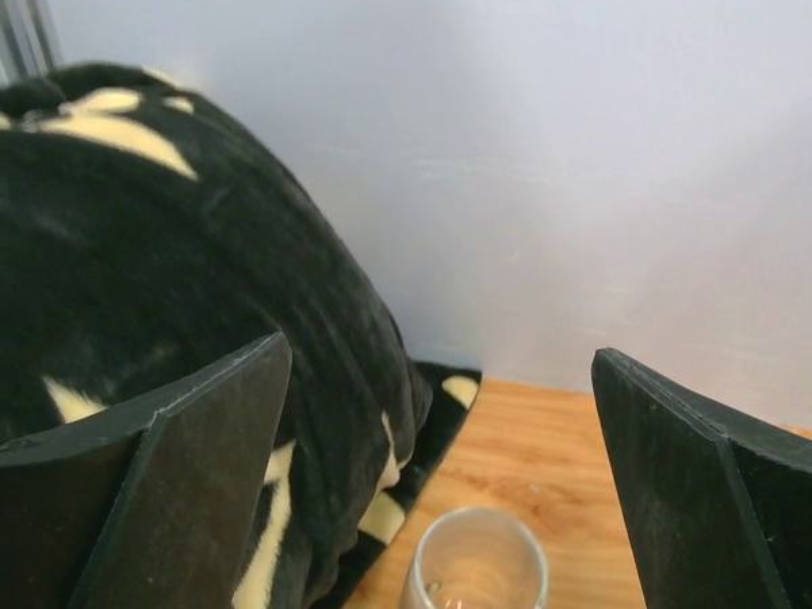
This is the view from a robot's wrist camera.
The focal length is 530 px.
Input: how far is the black flowered blanket at [136, 311] in front of gripper along the direction its pointing
Output: About 0.043 m.
Input: Is the black flowered blanket at [136, 311] on the left or right of the gripper as seen in the photo?
Output: Left.
